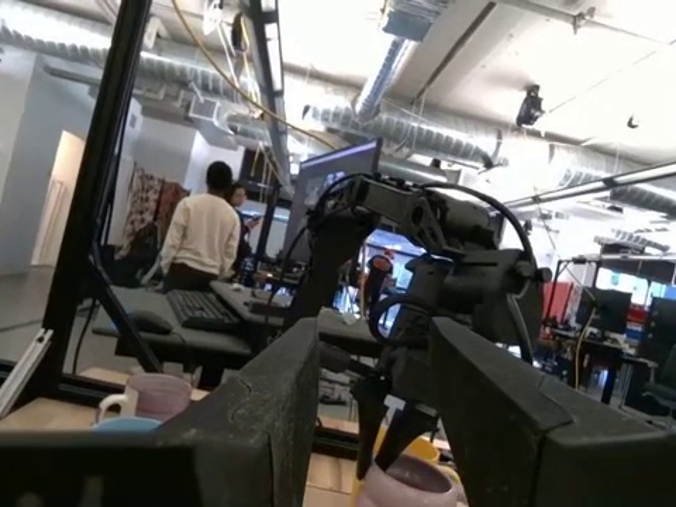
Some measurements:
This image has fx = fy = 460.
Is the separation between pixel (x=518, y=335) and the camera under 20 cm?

no

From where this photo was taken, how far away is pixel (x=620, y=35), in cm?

That's 300 cm.

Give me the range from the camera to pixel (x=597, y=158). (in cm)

I'd say 441 cm.

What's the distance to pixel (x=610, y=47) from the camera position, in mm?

Somewhere near 3122 mm.

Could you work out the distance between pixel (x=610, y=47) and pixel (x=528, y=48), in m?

Roughly 0.53 m.

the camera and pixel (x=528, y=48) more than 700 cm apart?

no

